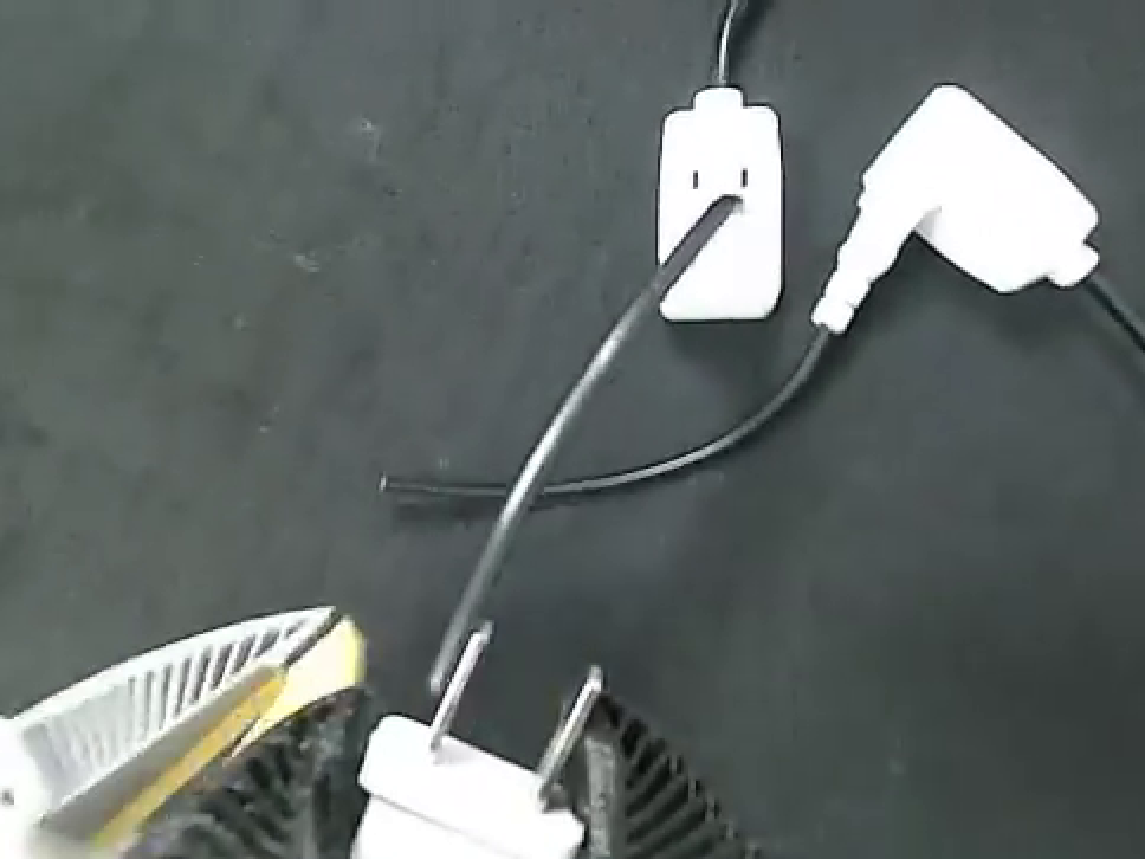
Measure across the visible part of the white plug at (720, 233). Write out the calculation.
Physical span ~ 5.3 cm
Endpoints: (720, 88), (720, 318)
Apparent span = 318 - 88 = 230 px
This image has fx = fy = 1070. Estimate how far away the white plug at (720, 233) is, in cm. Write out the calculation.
Depth = focal length * physical span / apparent span = 1070 * 5.3 / 230 = 24.7 cm
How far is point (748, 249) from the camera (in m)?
0.249
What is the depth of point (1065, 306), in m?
0.267
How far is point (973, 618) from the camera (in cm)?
26.8
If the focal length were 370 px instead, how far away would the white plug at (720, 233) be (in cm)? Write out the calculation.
Depth = focal length * physical span / apparent span = 370 * 5.3 / 230 = 8.5 cm
